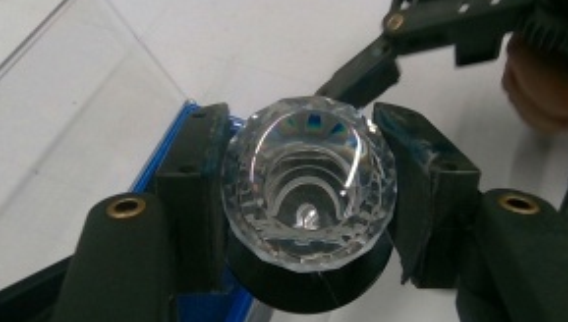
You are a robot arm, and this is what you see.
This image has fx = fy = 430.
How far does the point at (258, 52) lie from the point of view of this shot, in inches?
11.5 inches
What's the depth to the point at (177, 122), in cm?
24.3 centimetres
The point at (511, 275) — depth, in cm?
6.4 centimetres
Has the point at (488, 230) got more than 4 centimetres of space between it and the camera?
Yep
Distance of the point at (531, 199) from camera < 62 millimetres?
Nope
